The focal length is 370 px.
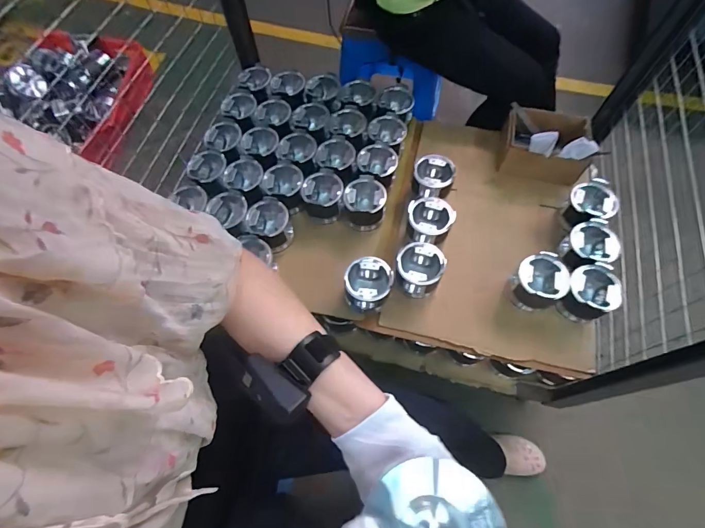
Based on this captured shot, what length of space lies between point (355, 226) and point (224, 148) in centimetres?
39.3

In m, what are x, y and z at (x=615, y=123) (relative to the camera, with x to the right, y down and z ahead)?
(0.684, -0.365, 0.971)

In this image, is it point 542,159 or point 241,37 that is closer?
point 542,159

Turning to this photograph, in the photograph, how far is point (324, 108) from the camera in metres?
0.99

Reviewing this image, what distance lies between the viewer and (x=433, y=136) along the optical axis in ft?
3.48

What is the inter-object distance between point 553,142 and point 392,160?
0.38 meters

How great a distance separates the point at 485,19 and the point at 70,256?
1170 millimetres

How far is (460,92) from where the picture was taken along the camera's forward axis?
1612mm

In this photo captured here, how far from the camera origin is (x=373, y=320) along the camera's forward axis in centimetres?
83.2

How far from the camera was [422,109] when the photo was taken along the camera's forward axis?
4.903 feet

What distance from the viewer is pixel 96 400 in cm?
18.4

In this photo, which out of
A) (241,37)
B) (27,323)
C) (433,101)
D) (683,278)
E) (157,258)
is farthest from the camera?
(433,101)

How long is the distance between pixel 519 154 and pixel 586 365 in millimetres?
514

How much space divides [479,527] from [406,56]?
1.08 metres

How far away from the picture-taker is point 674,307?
58.5 centimetres

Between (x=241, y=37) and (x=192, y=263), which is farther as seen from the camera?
(x=241, y=37)

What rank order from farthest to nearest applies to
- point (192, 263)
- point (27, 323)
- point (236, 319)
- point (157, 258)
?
point (236, 319) → point (192, 263) → point (157, 258) → point (27, 323)

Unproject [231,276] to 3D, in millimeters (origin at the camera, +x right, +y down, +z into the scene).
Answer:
(-110, 11, 339)

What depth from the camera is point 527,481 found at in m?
0.96

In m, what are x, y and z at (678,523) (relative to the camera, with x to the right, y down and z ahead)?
(0.726, 0.577, 0.831)

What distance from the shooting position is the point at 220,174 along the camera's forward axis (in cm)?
91.8

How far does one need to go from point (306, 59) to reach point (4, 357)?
6.609 ft

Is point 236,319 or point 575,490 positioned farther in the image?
point 575,490
